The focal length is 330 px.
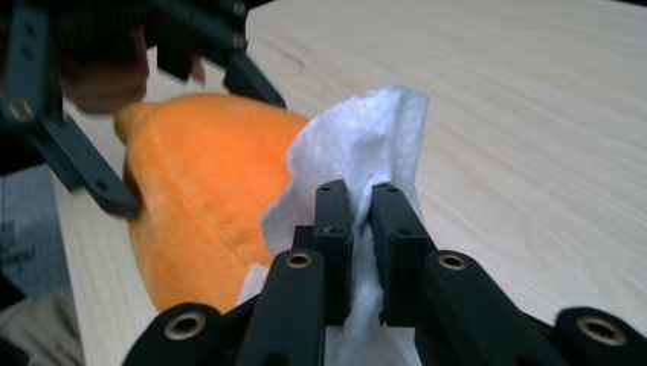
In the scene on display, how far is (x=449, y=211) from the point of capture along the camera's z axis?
21.9cm

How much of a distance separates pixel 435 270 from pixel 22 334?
391mm

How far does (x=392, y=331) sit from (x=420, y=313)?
0.01 m

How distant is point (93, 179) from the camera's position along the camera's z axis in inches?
4.48

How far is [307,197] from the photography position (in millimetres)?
107

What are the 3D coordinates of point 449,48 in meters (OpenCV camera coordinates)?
(0.136, -0.146, 0.356)

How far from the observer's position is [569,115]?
26.5 centimetres

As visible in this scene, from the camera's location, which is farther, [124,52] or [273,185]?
[124,52]

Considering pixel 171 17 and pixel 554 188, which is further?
pixel 554 188

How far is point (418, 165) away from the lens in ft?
0.81

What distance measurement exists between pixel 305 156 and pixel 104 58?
0.407 feet

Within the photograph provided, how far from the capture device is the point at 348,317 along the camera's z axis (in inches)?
3.11

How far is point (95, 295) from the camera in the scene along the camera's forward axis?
209mm

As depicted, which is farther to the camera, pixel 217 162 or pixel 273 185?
pixel 217 162

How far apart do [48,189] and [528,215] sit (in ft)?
5.29

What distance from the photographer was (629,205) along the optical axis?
0.674 feet

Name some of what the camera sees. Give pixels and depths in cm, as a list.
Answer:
- plush toy [199,189]: 12.7 cm
- crumpled white tissue wipe [359,144]: 10.0 cm

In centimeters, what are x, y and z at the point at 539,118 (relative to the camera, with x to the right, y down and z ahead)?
(17.6, -5.3, 26.8)
